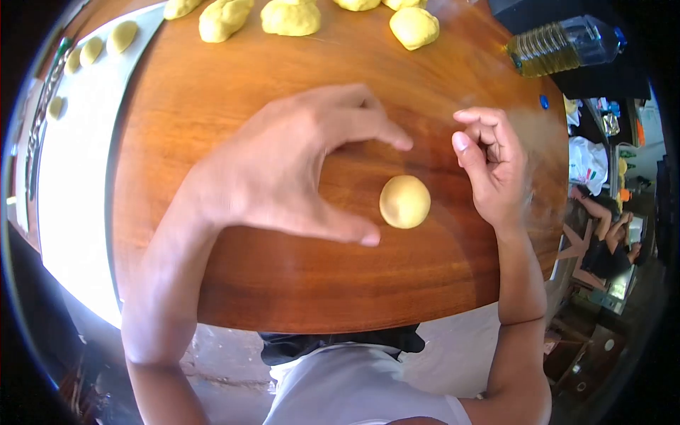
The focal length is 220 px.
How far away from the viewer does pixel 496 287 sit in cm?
26.4

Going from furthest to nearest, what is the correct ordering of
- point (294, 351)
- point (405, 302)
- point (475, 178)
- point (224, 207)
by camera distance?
point (294, 351) > point (405, 302) > point (475, 178) > point (224, 207)

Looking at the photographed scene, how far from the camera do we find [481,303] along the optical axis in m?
0.259

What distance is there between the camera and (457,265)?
9.22 inches

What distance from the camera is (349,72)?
0.172 m

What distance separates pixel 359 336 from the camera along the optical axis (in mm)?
380

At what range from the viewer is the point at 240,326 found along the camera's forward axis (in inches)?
7.45

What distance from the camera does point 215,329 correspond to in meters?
0.909

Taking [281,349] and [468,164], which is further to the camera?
[281,349]

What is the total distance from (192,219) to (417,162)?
201 mm

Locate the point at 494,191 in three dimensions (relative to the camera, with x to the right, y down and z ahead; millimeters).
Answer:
(139, -17, 159)

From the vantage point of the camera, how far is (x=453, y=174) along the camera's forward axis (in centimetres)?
22.1

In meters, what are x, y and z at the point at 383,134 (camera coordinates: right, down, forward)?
(0.029, -0.050, 0.136)

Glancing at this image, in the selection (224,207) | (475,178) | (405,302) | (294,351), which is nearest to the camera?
(224,207)

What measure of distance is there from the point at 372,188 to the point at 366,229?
0.186 feet

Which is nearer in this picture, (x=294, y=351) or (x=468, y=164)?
(x=468, y=164)

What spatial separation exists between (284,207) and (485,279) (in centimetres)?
29.7

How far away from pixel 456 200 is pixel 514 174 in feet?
0.278

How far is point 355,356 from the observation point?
35.8cm

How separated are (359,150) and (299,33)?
0.425 ft

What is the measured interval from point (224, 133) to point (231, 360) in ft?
4.542

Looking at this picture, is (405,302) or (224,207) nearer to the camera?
(224,207)

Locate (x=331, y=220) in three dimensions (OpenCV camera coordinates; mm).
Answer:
(-5, 6, 137)
